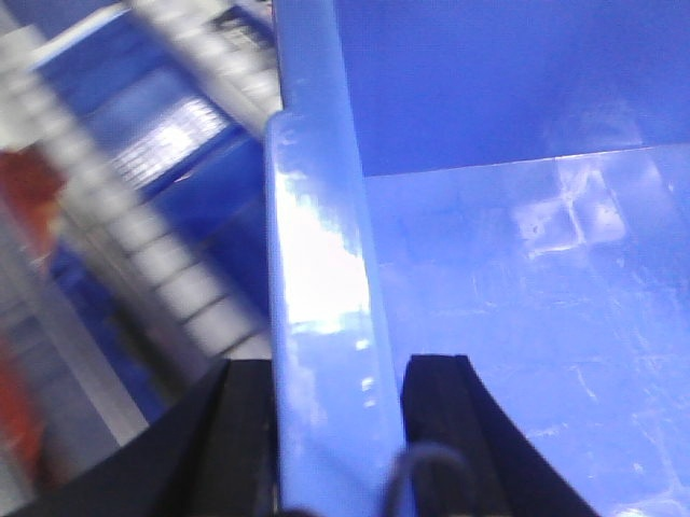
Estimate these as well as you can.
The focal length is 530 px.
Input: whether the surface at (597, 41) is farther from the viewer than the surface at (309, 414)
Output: Yes.
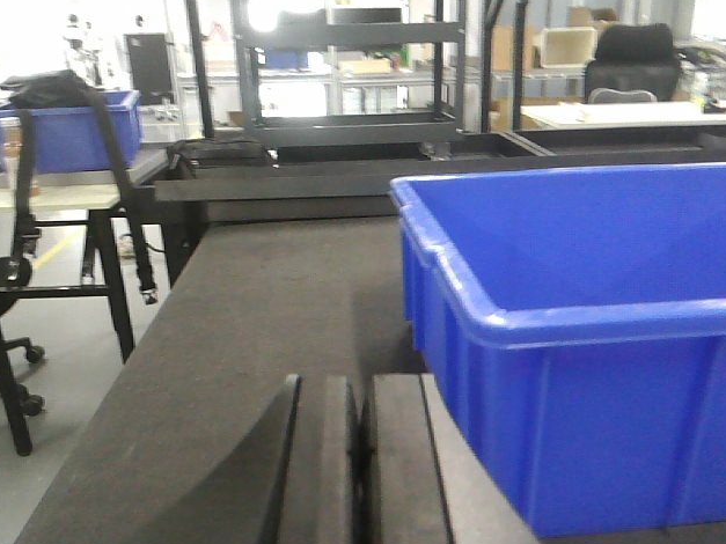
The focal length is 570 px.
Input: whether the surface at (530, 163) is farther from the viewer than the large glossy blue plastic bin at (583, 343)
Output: Yes.
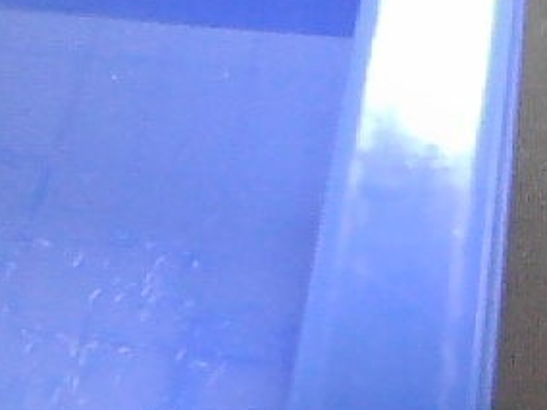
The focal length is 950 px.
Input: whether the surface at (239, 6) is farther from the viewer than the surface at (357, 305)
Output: Yes.
